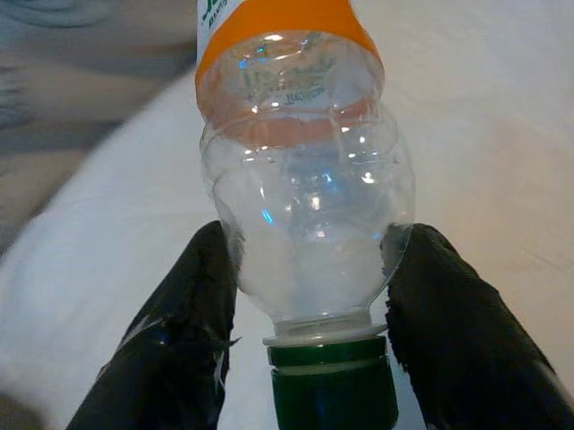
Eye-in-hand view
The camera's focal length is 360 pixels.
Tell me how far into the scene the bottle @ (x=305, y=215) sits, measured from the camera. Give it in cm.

8.7 cm

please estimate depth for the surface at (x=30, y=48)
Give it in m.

0.260 m

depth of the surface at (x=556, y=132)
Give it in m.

0.184 m

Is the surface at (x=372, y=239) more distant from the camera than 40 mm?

yes

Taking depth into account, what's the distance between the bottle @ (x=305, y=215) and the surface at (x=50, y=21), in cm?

27.9 cm

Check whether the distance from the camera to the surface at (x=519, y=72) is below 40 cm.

yes

